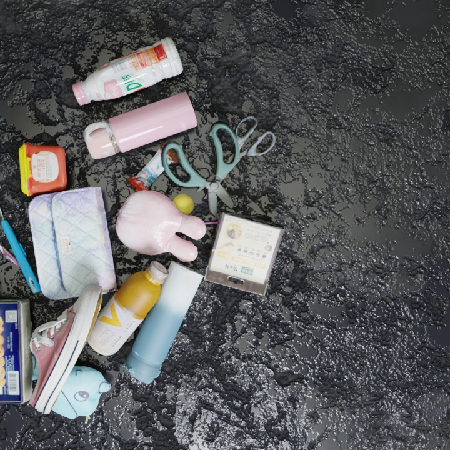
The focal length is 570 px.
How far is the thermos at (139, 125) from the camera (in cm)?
101.6
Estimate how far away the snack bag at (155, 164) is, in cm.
104.5
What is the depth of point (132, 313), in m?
0.970
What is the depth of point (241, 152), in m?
1.044
